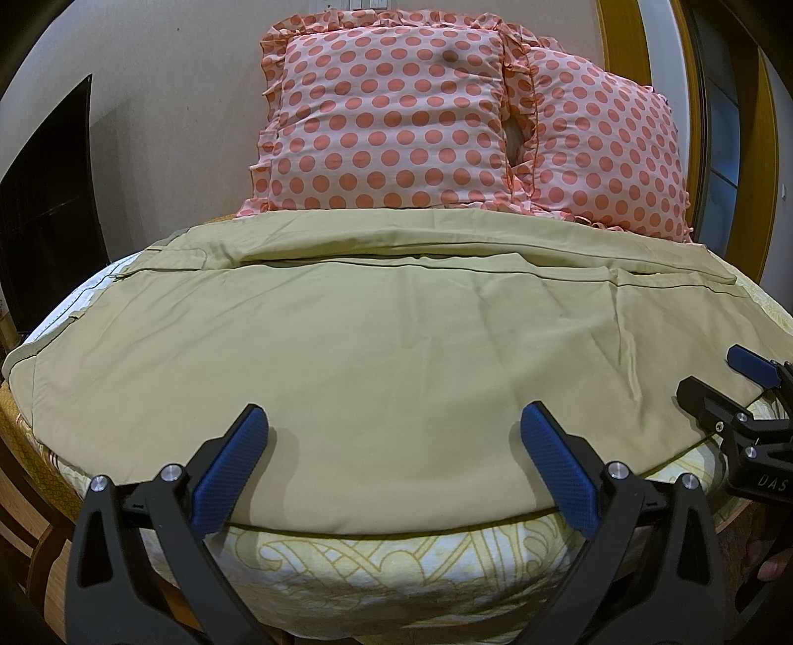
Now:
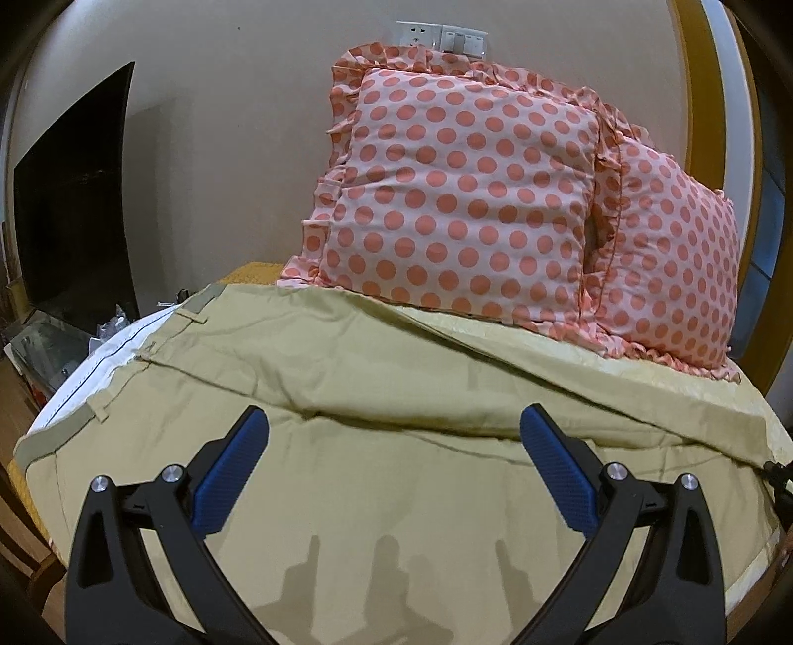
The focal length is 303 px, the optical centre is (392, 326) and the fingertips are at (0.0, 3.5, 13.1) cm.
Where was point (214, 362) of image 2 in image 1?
[173, 257]
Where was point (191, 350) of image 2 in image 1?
[155, 256]
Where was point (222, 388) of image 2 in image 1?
[179, 270]
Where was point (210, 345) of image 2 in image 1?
[171, 249]
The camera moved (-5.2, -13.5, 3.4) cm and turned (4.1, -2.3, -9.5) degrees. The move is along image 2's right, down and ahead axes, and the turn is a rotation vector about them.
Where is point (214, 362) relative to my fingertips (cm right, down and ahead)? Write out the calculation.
Match in image 1: (173, 257)
Lens distortion: too large to triangulate
Depth by eye ≈ 26.2 cm
Right of the camera ≈ -17.8 cm
Down from the camera ≈ 3.6 cm
From the fingertips = (right, down, depth) − fingertips = (-17.8, 3.6, 26.2) − (0.0, 3.5, 13.1) = (-17.8, 0.1, 13.1) cm
Between the fingers? no
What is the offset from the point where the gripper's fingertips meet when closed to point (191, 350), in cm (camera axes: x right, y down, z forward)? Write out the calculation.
Match in image 1: (155, 256)
Lens distortion: too large to triangulate
Depth by eye ≈ 27.0 cm
Right of the camera ≈ -21.5 cm
Down from the camera ≈ 2.5 cm
From the fingertips = (right, down, depth) − fingertips = (-21.5, 2.5, 27.0) − (0.0, 3.5, 13.1) = (-21.5, -1.0, 13.9) cm
Between the fingers? no
